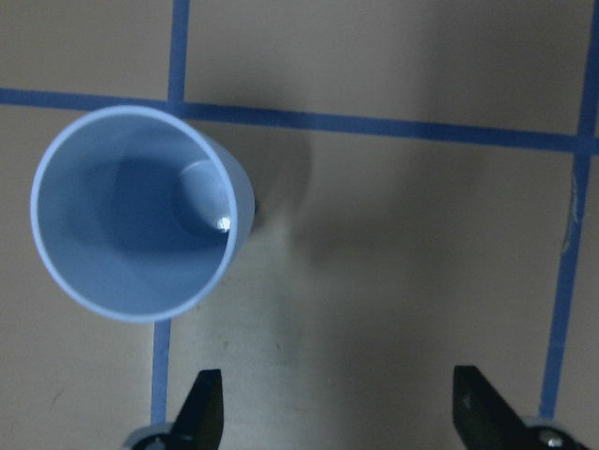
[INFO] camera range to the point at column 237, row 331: 269 mm
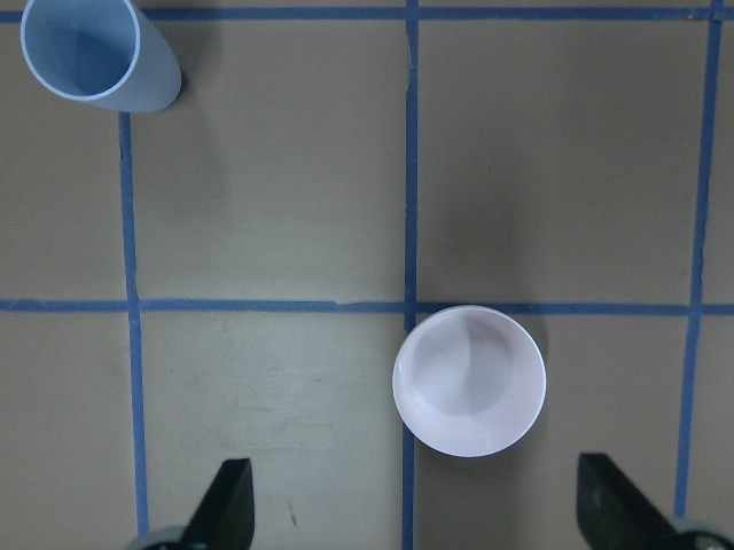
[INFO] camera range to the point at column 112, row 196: 451 mm
